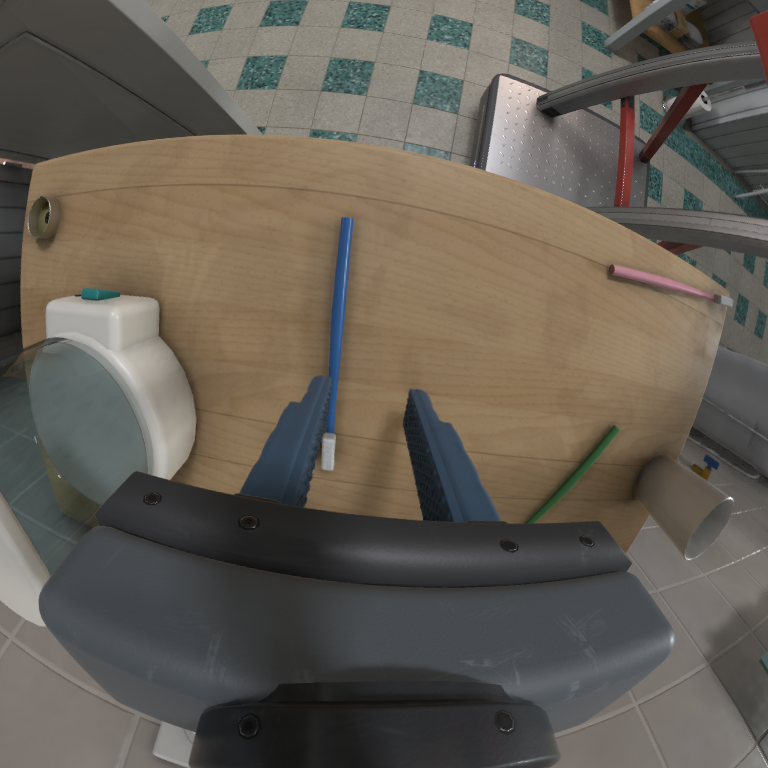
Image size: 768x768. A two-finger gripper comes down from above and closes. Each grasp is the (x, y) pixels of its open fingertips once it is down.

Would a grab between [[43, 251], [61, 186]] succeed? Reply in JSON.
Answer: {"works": true}

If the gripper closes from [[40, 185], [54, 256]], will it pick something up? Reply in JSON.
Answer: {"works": true}

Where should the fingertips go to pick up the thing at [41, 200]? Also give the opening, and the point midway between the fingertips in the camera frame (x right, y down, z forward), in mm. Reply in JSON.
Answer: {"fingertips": [[42, 250], [54, 185]], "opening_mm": 60, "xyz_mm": [-297, -147, 178]}

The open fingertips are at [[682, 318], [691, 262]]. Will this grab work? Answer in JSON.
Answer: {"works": true}

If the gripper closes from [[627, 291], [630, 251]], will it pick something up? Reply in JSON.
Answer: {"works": false, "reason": "off_balance"}

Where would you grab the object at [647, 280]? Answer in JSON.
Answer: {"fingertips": [[673, 302], [677, 270]]}

